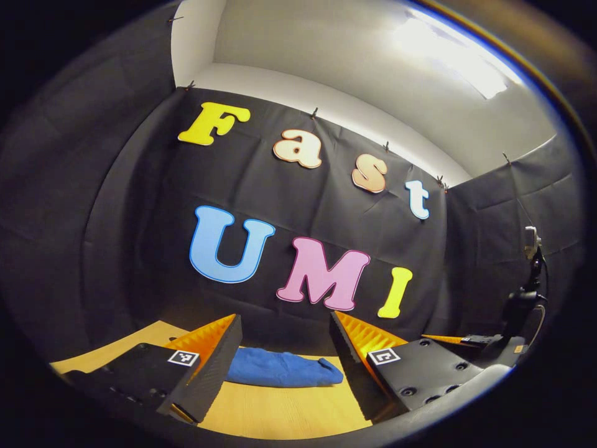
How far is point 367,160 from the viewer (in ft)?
2.79

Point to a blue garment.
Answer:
[283, 368]

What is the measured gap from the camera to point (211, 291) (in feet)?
2.12

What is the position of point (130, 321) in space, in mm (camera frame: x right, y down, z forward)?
(-762, 508, 553)

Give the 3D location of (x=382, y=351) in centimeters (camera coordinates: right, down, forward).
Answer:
(3.9, 6.4, 6.6)

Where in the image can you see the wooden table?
[283, 410]

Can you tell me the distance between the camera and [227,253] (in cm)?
66.8

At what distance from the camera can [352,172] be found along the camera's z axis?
0.82 m

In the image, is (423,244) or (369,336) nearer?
(369,336)

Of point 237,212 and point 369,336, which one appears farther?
point 237,212

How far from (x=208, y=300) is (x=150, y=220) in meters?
0.44

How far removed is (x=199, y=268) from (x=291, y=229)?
1.241ft

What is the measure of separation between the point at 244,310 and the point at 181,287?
267 millimetres

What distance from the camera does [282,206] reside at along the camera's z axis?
737mm

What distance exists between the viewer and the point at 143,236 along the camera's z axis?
0.63 m

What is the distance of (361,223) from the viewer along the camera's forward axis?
0.79 metres

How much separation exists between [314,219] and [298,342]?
1.886 ft

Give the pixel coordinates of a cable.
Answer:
(543, 316)

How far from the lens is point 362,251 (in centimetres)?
76.5
